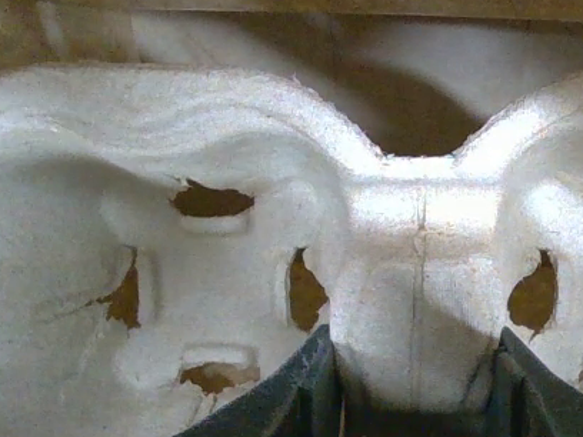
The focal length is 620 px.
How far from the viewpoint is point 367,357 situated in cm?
12.2

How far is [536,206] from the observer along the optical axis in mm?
134

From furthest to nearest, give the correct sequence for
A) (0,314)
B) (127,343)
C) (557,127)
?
(127,343), (0,314), (557,127)

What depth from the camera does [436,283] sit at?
0.12m

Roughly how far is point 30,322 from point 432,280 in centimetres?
9.0

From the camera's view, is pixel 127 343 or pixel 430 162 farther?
pixel 127 343

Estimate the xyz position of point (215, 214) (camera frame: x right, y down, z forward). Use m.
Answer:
(-0.018, -0.001, 0.163)

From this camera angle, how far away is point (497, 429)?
113 mm

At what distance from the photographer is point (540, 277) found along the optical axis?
0.15 m

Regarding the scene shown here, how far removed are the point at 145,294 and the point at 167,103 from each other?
60mm

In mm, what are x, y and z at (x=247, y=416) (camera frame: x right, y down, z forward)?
(-6, 29, 91)

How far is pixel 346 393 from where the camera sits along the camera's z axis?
0.411ft

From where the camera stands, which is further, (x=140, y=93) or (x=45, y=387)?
(x=45, y=387)

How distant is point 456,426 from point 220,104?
7.8 centimetres

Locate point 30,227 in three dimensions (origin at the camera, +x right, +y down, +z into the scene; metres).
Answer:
(-0.055, 0.003, 0.147)

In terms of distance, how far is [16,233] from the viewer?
14.6 cm

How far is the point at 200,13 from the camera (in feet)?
0.53

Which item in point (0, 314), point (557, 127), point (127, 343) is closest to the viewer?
point (557, 127)

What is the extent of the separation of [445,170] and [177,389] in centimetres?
9.5

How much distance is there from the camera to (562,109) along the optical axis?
108 millimetres

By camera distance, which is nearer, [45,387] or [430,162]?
[430,162]

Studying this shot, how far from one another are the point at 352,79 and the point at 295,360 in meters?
0.08

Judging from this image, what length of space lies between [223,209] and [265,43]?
0.04 metres
